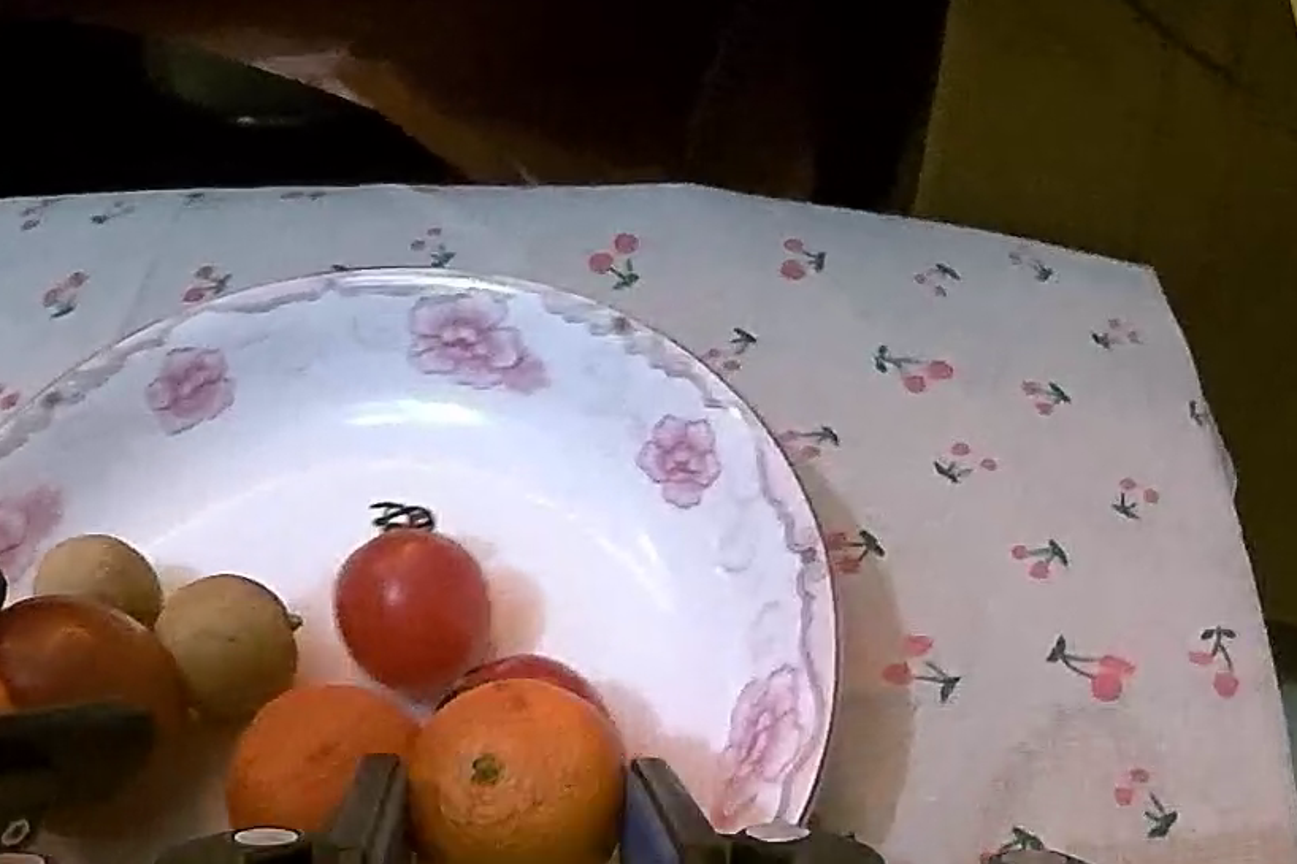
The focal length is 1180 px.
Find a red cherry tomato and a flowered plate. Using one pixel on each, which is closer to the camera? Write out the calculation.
Red cherry tomato: at (406, 596), depth ≈ 20.2 cm
Flowered plate: at (644, 538), depth ≈ 22.4 cm
Depths: 20.2 < 22.4
Answer: red cherry tomato
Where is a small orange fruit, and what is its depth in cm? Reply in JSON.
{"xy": [511, 768], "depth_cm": 13.1}
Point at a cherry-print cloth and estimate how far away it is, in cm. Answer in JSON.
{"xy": [987, 409], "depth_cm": 25.4}
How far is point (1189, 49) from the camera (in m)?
0.238
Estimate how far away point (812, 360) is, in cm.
26.6
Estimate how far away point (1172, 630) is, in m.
0.211
